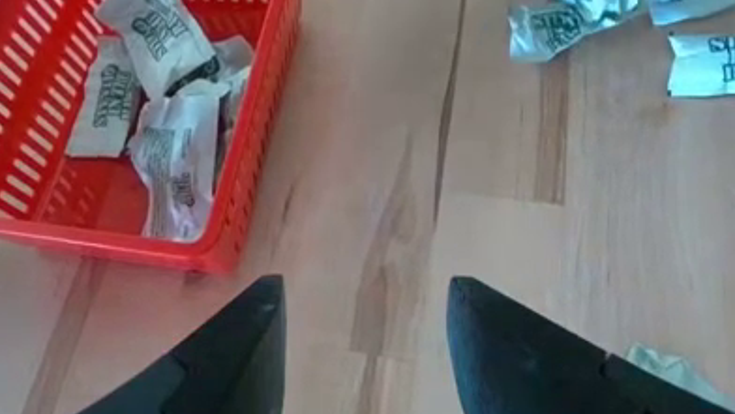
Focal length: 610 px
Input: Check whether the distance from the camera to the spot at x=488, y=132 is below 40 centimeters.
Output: Yes.
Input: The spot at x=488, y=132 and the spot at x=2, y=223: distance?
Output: 17.1 centimeters.
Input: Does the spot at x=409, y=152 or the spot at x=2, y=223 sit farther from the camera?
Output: The spot at x=409, y=152.
